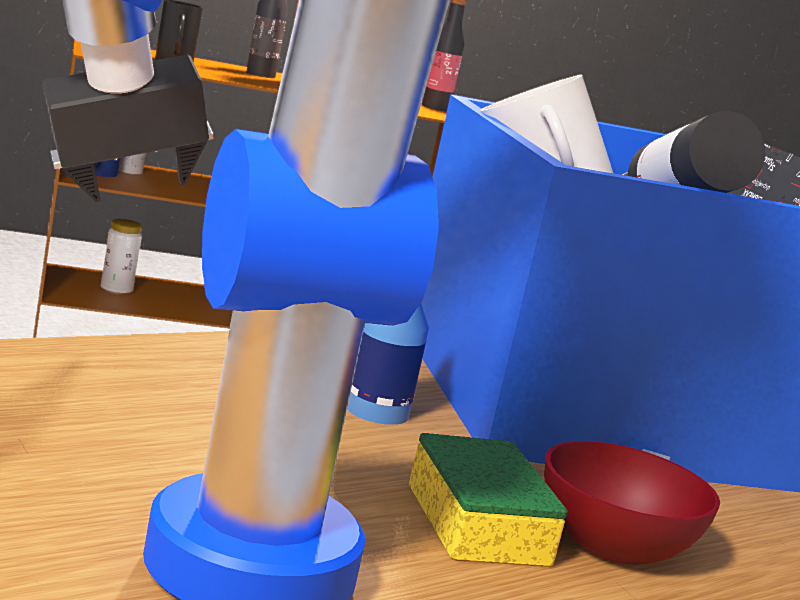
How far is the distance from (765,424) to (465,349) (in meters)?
0.24

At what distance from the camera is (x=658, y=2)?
4.03 meters

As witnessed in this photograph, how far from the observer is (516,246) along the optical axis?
975 millimetres

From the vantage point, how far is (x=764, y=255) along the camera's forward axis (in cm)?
97.7

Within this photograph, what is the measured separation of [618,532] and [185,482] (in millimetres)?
266

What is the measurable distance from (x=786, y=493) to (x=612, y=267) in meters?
0.24

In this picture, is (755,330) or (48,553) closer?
(48,553)

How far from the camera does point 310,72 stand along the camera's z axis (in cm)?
62.7

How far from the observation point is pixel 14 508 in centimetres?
75.6

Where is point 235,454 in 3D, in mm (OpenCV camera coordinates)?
(-85, 80, 692)

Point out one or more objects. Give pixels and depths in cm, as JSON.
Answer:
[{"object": "bottle", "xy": [704, 154], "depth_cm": 99.8}]

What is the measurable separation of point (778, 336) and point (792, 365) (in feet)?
0.09

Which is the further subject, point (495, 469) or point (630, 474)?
point (630, 474)

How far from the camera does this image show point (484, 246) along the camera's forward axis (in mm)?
1047

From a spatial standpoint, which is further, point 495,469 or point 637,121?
point 637,121

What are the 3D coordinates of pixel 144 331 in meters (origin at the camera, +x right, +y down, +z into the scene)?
(-0.618, 0.076, 3.237)

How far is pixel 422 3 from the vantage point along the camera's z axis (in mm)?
613

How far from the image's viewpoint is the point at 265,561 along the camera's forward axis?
26.91 inches
